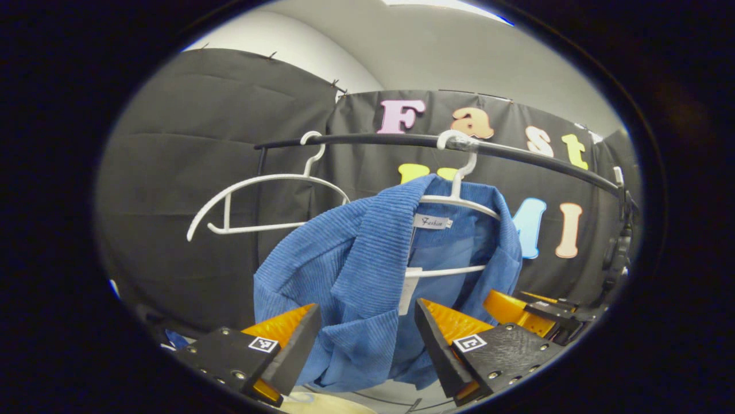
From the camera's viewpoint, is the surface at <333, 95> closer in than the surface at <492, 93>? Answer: Yes
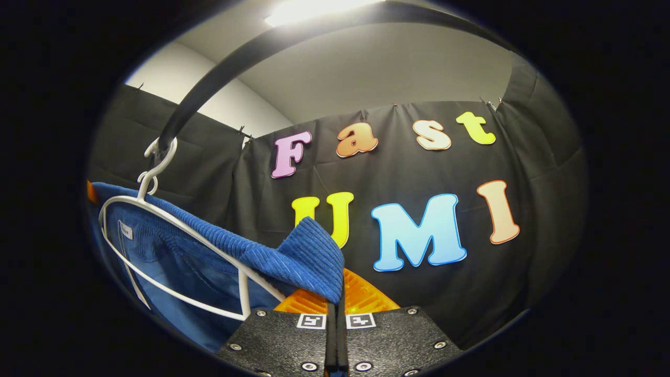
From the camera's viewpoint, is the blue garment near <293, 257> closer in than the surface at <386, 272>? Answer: Yes
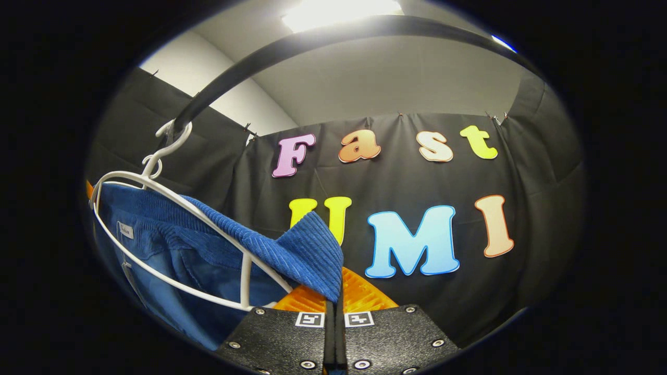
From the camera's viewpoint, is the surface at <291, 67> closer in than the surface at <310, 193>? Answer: No
